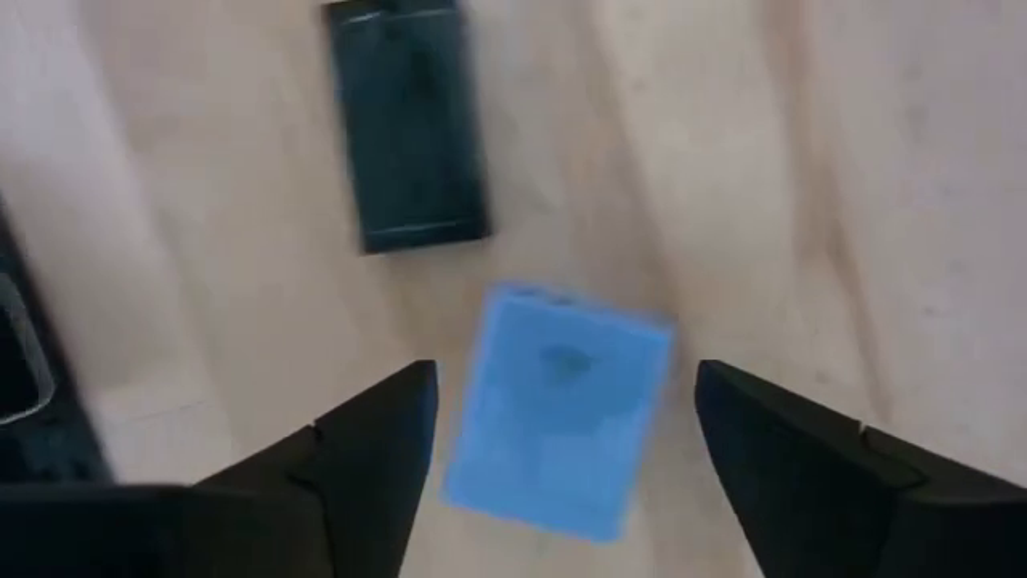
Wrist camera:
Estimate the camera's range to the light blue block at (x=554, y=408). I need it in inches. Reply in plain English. The light blue block at (x=554, y=408) sits about 4 inches away.
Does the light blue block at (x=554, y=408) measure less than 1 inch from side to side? No.
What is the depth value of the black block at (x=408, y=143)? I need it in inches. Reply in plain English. It's about 5 inches away.
